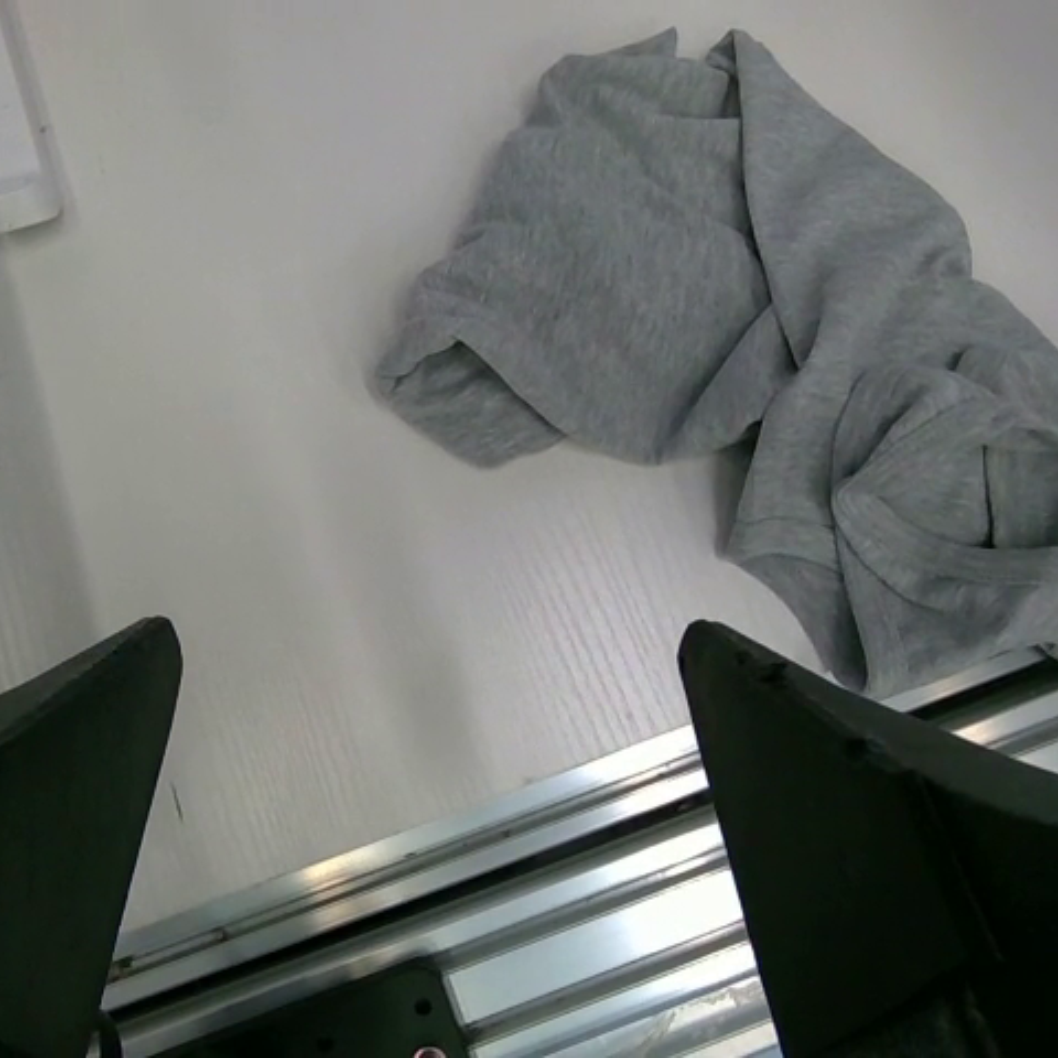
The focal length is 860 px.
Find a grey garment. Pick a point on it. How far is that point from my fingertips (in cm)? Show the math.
Where the fingertips would meet: pixel (437, 648), depth ≈ 14.9 cm
Grey garment: pixel (693, 265), depth ≈ 35.2 cm
Forward = object depth - fingertip depth = 35.2 - 14.9 = 20.3 cm
Right of the fingertips ≈ 10.2 cm
Down from the fingertips ≈ -13.1 cm
Straight-line distance = √(forward² + right² + down²) = √(20.3² + 10.2² + (-13.1)²) = 26.2 cm
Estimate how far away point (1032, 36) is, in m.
0.39
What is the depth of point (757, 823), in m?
0.12
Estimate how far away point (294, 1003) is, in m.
0.33
